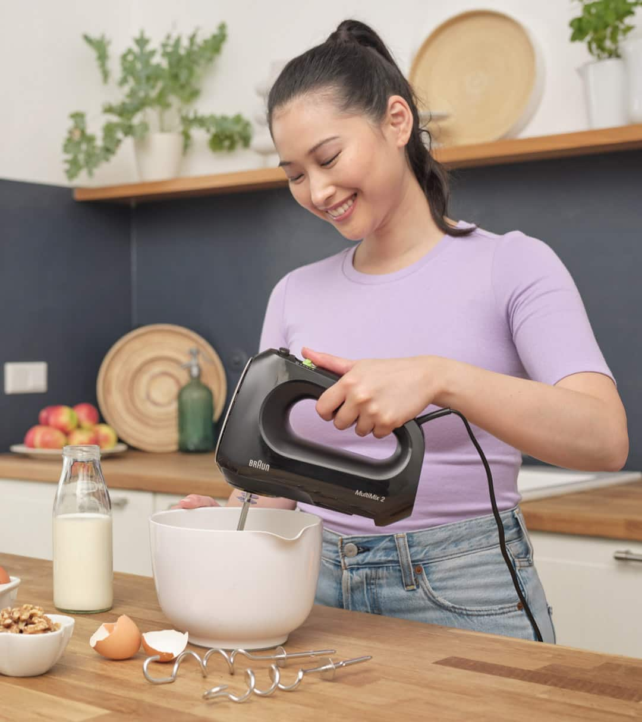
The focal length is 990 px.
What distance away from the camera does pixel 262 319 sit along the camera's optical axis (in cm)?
291

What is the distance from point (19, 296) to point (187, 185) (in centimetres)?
58

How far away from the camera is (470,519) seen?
1283 mm

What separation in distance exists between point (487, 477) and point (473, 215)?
4.80 feet

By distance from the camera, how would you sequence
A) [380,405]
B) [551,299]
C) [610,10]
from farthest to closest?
1. [610,10]
2. [551,299]
3. [380,405]

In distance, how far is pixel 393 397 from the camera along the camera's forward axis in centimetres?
97

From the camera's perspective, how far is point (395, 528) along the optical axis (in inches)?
50.4

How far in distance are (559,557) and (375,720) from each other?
108 cm

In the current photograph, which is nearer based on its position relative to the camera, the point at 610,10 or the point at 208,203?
the point at 610,10

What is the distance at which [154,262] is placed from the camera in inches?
124

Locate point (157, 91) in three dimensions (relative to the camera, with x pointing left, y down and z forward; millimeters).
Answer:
(496, -816, 3002)

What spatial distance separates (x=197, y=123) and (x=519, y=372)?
1840mm

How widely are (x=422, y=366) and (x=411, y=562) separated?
1.17ft

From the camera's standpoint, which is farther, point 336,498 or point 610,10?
point 610,10

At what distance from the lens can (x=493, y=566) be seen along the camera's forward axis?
1.27 meters

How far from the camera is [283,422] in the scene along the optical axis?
1012 mm

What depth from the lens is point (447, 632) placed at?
1059 millimetres

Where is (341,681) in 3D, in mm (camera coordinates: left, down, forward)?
(-18, 286, 883)

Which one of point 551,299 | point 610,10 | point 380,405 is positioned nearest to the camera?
point 380,405

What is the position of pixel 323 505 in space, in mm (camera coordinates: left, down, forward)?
(-3, 152, 1040)

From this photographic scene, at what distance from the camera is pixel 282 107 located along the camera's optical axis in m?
1.31

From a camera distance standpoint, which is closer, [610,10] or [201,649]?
[201,649]

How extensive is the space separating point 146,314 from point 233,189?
0.58 metres
